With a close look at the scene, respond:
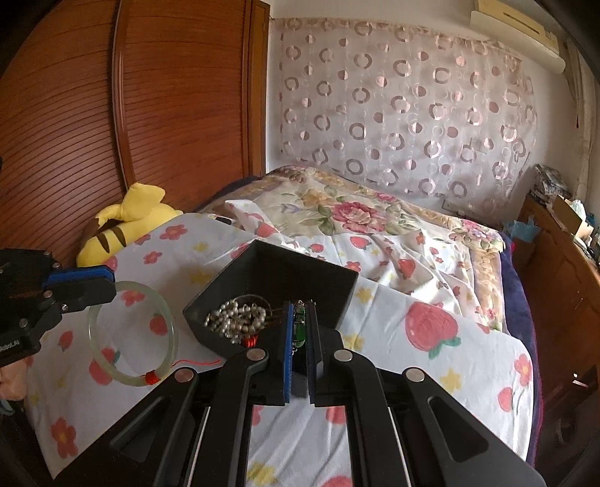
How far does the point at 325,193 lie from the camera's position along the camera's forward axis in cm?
114.8

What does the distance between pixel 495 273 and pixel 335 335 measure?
101.6 centimetres

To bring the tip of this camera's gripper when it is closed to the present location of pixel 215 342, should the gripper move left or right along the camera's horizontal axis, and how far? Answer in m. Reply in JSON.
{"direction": "left", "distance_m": 0.075}

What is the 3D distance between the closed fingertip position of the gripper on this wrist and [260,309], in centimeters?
11.2

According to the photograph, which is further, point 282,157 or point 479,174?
point 282,157

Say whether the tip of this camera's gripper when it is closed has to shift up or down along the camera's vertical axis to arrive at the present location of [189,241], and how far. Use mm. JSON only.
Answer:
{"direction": "up", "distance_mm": 56}

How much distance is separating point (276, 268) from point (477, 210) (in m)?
1.983

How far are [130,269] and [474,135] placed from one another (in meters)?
2.092

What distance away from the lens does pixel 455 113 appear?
47.95 inches

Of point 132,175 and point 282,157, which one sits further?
point 282,157

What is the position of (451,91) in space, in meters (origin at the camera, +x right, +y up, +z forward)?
(1.153, 1.217, 1.130)

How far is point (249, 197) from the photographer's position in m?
1.018

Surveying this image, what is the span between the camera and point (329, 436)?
151mm

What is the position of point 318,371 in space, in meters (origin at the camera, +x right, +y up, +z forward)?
(0.007, -0.042, 0.074)

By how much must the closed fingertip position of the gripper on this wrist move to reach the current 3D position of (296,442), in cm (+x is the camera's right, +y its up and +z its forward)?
(-0.4, -12.5, 1.7)

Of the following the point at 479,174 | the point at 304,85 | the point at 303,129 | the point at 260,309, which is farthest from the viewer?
the point at 303,129

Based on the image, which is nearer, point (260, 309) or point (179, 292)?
point (260, 309)

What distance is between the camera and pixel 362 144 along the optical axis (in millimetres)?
1748

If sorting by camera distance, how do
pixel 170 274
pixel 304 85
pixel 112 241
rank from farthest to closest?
1. pixel 304 85
2. pixel 112 241
3. pixel 170 274

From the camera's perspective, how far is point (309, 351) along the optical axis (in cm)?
8.5

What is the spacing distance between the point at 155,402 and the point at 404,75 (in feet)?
6.684

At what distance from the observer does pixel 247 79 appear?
94.7cm

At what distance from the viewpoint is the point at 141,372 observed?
17.9 centimetres

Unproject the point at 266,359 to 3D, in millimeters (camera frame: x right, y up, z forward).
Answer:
(-12, -38, 76)

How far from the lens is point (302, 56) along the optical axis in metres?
1.480

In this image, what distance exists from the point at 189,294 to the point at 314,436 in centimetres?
22.3

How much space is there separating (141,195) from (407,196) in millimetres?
1915
